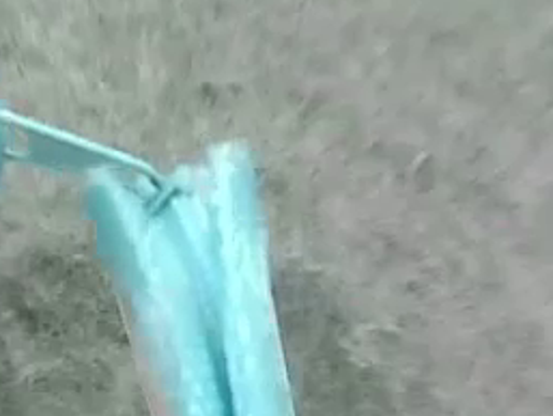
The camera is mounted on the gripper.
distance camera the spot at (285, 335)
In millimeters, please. around 277 millimeters
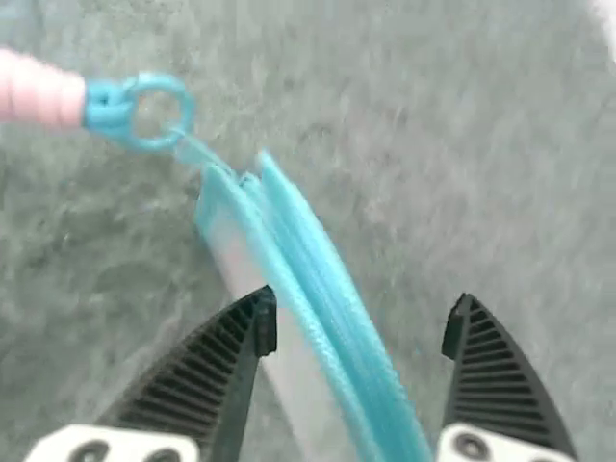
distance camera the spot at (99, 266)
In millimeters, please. around 195 millimeters
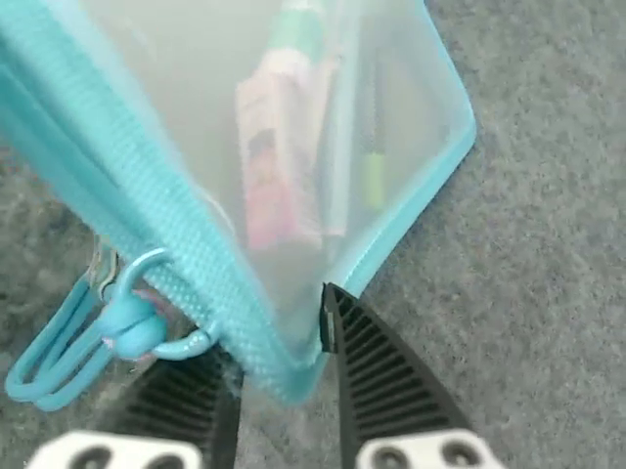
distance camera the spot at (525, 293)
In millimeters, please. around 242 millimeters
